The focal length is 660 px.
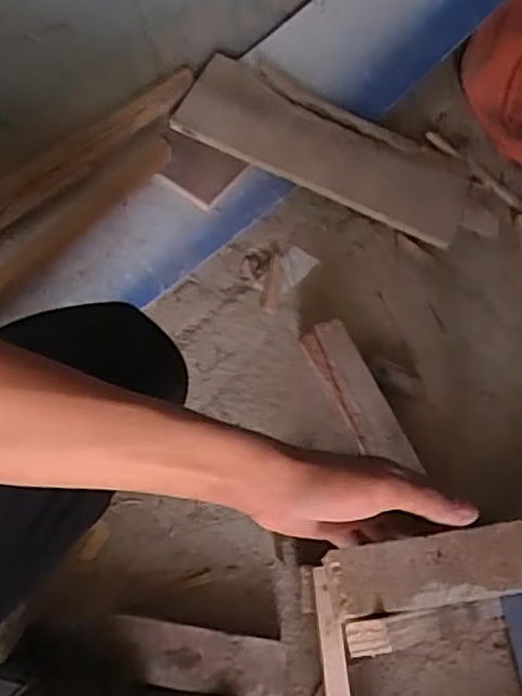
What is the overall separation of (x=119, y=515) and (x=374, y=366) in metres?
0.34

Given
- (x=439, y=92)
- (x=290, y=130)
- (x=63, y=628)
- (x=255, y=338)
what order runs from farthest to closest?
(x=439, y=92)
(x=290, y=130)
(x=255, y=338)
(x=63, y=628)

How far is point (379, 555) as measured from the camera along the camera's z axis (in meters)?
0.41

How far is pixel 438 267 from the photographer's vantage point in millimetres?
877

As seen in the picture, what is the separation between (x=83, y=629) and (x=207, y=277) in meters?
0.42

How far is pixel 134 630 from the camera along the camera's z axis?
2.028 ft

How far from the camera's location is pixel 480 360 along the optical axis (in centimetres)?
83.9

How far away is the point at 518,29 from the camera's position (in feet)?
3.54

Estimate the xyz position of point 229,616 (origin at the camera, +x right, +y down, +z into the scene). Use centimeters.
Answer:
(-3.2, 26.6, 66.6)

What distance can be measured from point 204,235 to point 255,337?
15.9cm

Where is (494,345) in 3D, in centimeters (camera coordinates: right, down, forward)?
(30.0, -0.3, 85.1)

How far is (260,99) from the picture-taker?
914 millimetres

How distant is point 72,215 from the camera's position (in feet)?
2.74

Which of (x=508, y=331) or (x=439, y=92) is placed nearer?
(x=508, y=331)

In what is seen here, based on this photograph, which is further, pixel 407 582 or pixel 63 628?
pixel 63 628

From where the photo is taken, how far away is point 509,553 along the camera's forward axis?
411mm

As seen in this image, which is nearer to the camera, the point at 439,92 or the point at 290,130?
the point at 290,130

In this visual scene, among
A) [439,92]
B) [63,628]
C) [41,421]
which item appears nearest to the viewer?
[41,421]

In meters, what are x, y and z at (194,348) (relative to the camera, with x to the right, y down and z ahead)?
(-0.080, 0.000, 0.797)

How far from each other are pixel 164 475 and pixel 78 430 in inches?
2.36

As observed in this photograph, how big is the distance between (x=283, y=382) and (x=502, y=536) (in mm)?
397

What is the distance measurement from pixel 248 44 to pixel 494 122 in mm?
412

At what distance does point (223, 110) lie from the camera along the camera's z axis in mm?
901
